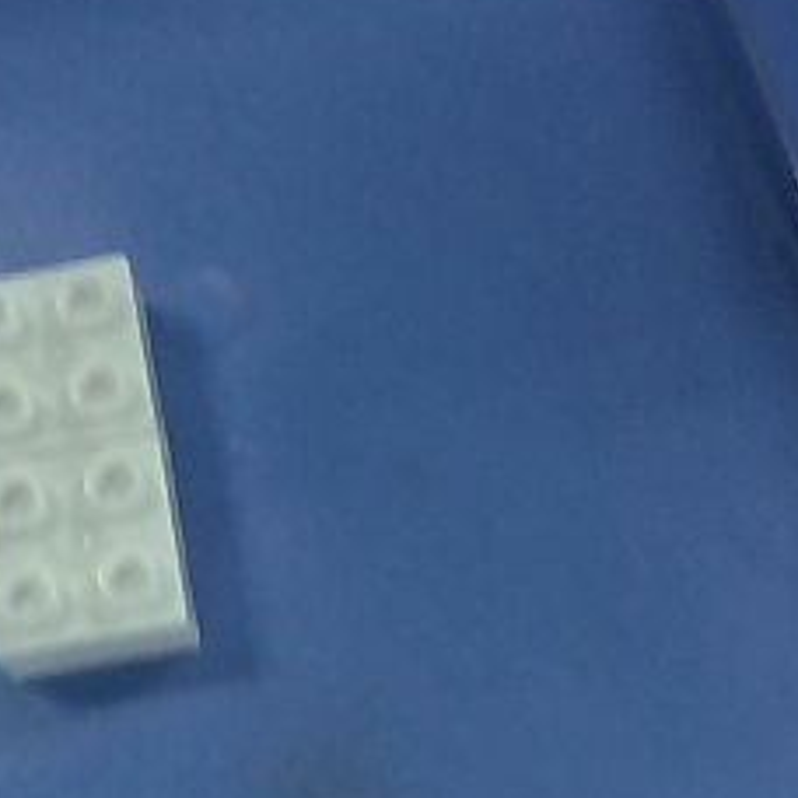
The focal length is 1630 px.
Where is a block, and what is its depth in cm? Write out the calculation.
Position in the image: (61, 435)
Opposite edges: (28, 269), (96, 666)
Size in the image = sqrt((96 - 28)**2 + (666 - 269)**2) = 403 px
Actual size ~ 6.7 cm
Depth = focal length * actual size / size in the image = 1630 * 6.7 / 403 = 27.1 cm
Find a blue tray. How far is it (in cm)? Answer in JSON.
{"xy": [729, 684], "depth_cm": 26.2}
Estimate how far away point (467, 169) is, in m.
0.291
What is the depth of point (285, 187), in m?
0.293
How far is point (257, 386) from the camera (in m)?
0.283
